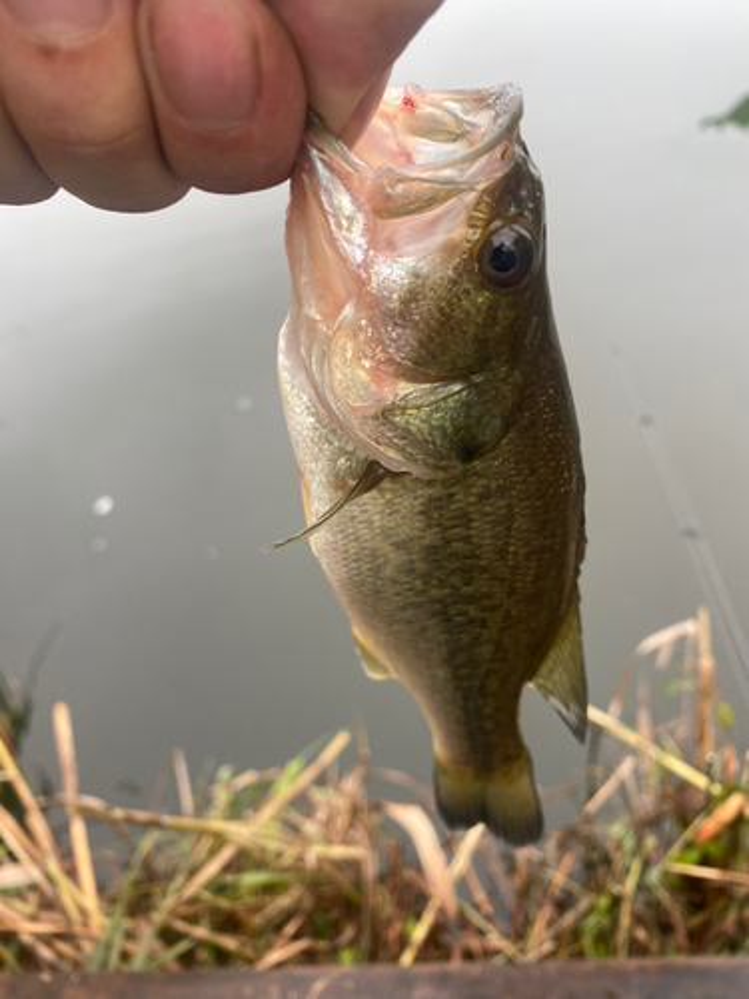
When the dry grass blade at (72, 814) and point (166, 678) are compared by camera distance, the farther is point (166, 678).
When point (420, 442) and point (44, 56) are compared by camera distance, the farther is point (420, 442).
Point (522, 268) is at a depth of 6.8 in.
The dry grass blade at (72, 814) and point (420, 442) sit about 10.9 in from each other.
